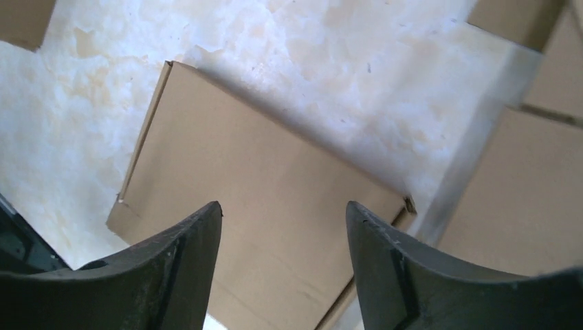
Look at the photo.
<question>The cardboard seen at (25, 14) sits on which side of the fingers, left or right?</question>
<answer>Left</answer>
<question>So if I just push forward from here, do I pass within 3 cm of the plain brown corrugated paper box seen at (217, 154)? Write 1 for yes and 0 for no.</question>
<answer>0</answer>
<question>would 11 cm of forward travel leave the gripper short of the plain brown corrugated paper box seen at (217, 154)
Write 1 for yes and 0 for no.</question>
<answer>0</answer>
